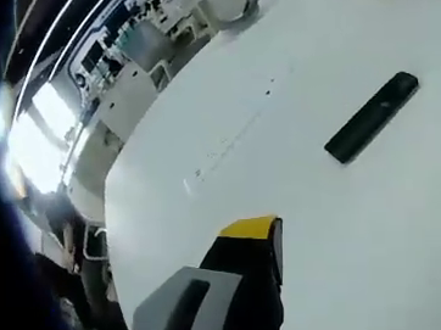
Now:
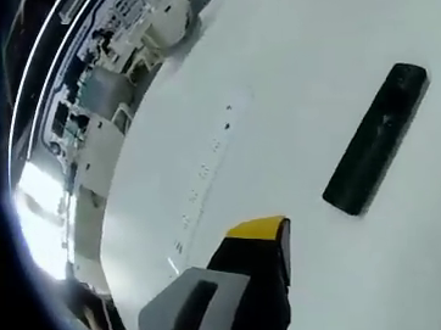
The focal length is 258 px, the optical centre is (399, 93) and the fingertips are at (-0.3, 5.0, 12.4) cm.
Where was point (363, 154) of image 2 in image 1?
[360, 125]
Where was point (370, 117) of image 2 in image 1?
[372, 102]
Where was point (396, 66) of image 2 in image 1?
[399, 73]
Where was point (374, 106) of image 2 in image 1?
[377, 96]
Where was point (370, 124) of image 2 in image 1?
[371, 107]
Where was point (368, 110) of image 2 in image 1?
[372, 97]
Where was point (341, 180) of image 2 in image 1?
[340, 139]
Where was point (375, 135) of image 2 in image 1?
[372, 115]
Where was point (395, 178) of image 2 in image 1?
[377, 145]
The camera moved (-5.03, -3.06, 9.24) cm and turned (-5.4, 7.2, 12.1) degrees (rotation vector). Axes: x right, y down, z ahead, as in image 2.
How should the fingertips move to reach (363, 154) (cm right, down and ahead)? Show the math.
In image 1: (360, 125)
Lens distortion: small
With the camera's turn undone = (360, 125) rotated by (5.4, -7.2, -12.1) degrees = (332, 112)
Shift in y = 112 - 154 = -42 px
Pixels from centre = 112 - 93 = 19 px
Depth = (focal length * move down - pixels from centre * move ahead) / shift = (258 * (-3.06) - 19 * 9.24) / (-42) = (-789.48 - 175.56) / (-42) = -965.04 / (-42) = 23.0 cm
Right of the camera: about -3.2 cm
Down from the camera: about 5.6 cm
From the fingertips = (right, down, depth) - fingertips = (-3.2, 5.6, 23.0) - (-0.3, 5.0, 12.4) = (-2.9, 0.6, 10.6) cm
Between the fingers? no
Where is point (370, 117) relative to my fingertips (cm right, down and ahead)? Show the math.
In image 1: (372, 102)
Lens distortion: small
With the camera's turn undone = (372, 102) rotated by (5.4, -7.2, -12.1) degrees = (339, 87)
Shift in x = 339 - 370 = -31 px
Pixels from centre = 339 - 399 = -60 px
Depth = (focal length * move right - pixels from centre * move ahead) / shift = (258 * (-5.03) - (-60) * 9.24) / (-31) = (-1297.74 - (-554.4)) / (-31) = -743.34 / (-31) = 24.0 cm
Right of the camera = (x - centre x) * depth / focal length = (370 - 399) * 24.0 / 258 = -2.7 cm
Down from the camera = (y - centre y) * depth / focal length = (117 - 93) * 24.0 / 258 = 2.2 cm
From the fingertips = (right, down, depth) - fingertips = (-2.7, 2.2, 24.0) - (-0.3, 5.0, 12.4) = (-2.4, -2.8, 11.6) cm
Between the fingers? no
